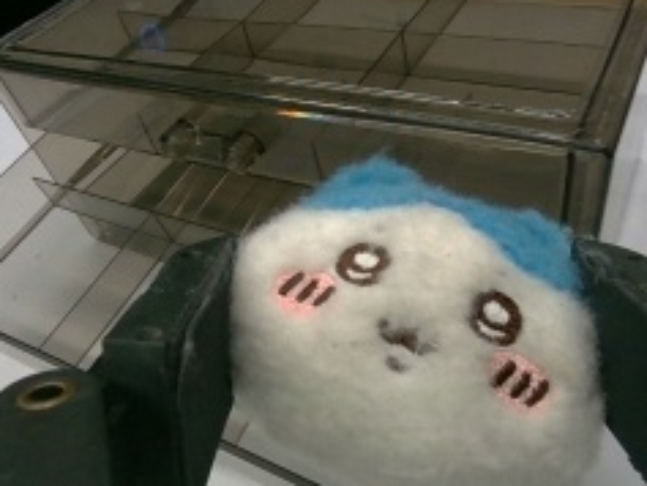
point 547,342 depth (from camera): 0.073 m
viewer distance to point 146,203: 0.243 m
point 541,440 depth (from camera): 0.070 m
point 91,331 depth value: 0.264 m
farther from camera (point 432,440 vs point 55,298): point 55,298
